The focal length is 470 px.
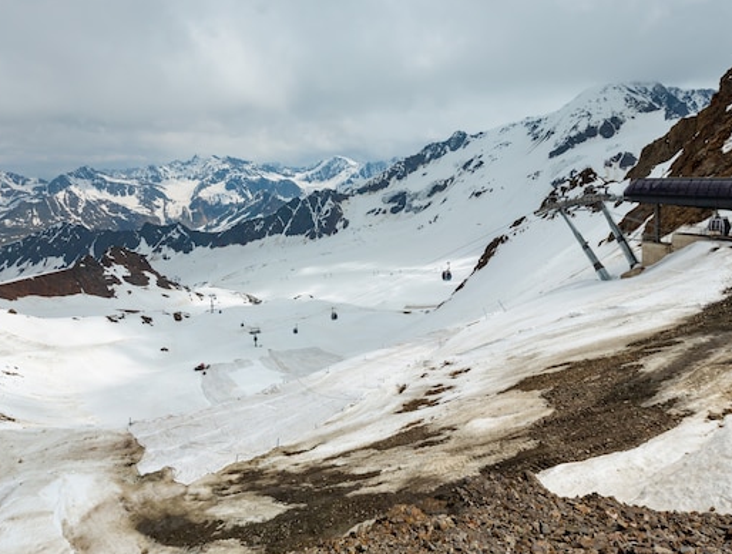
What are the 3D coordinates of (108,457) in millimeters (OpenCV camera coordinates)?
(-14036, 9847, 25355)

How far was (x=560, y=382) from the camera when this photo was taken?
60.4ft

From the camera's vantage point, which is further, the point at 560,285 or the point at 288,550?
the point at 560,285

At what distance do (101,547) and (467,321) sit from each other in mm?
40519

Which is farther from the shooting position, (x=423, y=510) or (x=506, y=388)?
(x=506, y=388)

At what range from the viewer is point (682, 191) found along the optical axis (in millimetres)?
36761

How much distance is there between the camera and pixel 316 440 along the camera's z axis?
21.8 m

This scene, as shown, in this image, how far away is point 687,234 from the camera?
3477 cm

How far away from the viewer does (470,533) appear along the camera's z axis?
9.37 meters

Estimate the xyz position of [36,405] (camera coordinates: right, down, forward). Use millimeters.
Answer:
(-34105, 13223, 47736)

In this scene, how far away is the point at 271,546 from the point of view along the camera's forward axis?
1148cm

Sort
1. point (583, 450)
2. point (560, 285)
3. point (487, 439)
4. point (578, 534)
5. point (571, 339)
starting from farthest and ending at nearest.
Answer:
point (560, 285) → point (571, 339) → point (487, 439) → point (583, 450) → point (578, 534)

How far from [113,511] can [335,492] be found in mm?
9099

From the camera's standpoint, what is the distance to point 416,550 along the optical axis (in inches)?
358

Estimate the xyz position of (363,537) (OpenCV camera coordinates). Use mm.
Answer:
(-56, 5513, 10019)

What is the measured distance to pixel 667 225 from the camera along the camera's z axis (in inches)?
1769

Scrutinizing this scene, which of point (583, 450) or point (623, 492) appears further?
point (583, 450)

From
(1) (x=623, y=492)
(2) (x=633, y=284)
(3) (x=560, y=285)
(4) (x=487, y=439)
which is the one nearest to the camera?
(1) (x=623, y=492)

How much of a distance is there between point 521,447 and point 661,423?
3.68 m

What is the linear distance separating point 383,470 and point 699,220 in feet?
128

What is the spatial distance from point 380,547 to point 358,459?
24.7 feet

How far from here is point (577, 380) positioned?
1785cm

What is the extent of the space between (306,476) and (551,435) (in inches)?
326
